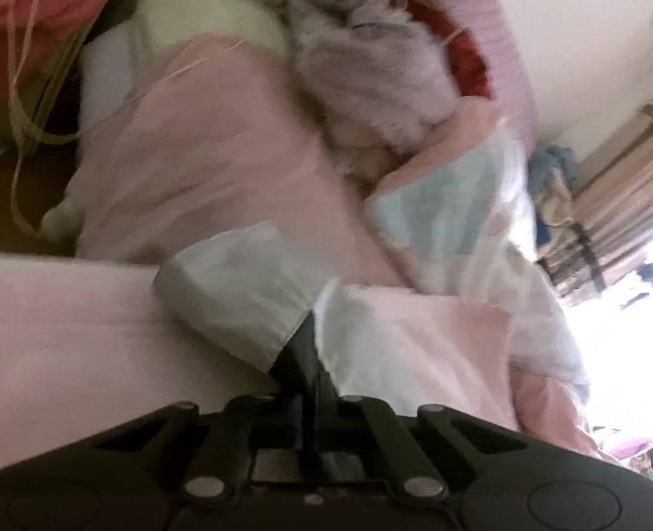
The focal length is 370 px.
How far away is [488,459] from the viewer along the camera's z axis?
6.3 cm

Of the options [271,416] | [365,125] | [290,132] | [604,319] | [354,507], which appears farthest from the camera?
[604,319]

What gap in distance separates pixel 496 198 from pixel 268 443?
417mm

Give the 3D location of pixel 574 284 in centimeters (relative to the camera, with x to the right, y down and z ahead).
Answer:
(142.3, 8.8, 175.7)

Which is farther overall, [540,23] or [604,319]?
[604,319]

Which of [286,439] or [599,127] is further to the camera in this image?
[599,127]

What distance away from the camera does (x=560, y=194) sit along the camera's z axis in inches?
73.25

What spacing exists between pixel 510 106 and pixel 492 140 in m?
0.892

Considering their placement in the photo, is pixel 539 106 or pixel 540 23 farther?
pixel 539 106

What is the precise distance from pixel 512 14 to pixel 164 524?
5.546 feet

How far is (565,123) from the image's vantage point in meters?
1.805

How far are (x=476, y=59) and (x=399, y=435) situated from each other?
32.91 inches

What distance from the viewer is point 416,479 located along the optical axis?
0.193 ft

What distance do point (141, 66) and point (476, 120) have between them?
1.397 ft

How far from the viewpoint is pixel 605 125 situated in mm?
1822

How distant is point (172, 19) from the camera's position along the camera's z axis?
0.330m

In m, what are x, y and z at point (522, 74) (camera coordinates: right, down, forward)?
(0.743, -0.731, 1.111)

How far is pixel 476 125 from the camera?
0.448 metres

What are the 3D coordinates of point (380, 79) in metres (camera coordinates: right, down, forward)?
(0.067, -0.228, 0.407)

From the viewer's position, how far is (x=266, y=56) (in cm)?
37.6

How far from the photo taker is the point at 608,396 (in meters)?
2.088

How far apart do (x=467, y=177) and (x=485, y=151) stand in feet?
0.195

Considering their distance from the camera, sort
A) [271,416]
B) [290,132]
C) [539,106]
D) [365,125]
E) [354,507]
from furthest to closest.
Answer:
[539,106], [365,125], [290,132], [271,416], [354,507]
